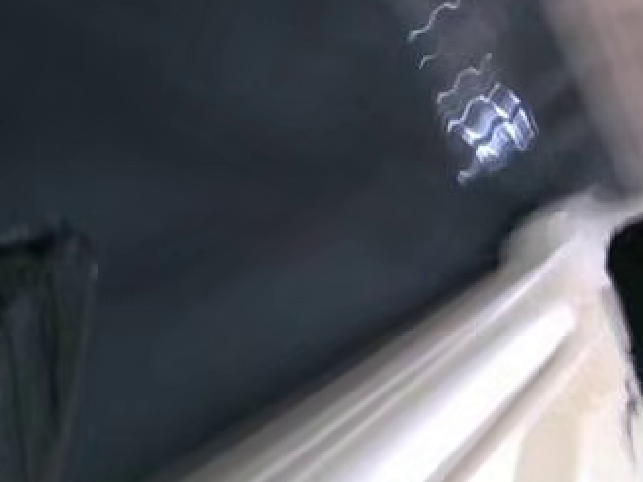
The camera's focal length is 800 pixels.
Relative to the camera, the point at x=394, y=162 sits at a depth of 14.2 in.
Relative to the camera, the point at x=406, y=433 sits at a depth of 11.0 in.
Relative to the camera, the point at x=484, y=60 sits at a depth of 17.7 in.
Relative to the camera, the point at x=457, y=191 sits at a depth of 15.5 in.
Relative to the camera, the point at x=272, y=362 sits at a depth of 11.0 in.
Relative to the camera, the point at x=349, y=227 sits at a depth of 12.9 in.
